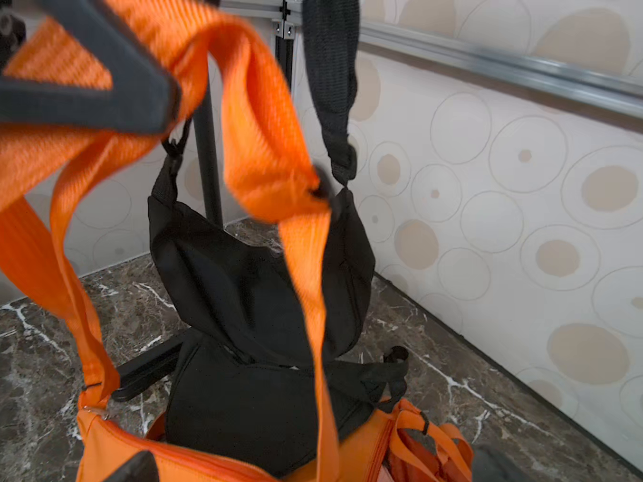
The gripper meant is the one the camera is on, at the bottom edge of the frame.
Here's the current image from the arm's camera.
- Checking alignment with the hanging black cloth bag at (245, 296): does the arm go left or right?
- Left
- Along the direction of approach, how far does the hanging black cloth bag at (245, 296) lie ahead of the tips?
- 24.2 centimetres
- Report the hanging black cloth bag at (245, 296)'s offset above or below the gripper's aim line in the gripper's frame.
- 8.0 centimetres down
